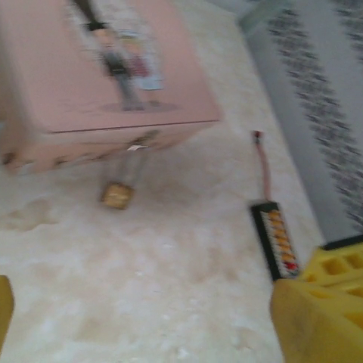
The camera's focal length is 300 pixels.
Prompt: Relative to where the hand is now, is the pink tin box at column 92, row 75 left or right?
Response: Left

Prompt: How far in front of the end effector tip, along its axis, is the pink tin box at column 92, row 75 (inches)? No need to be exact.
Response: Around 8 in

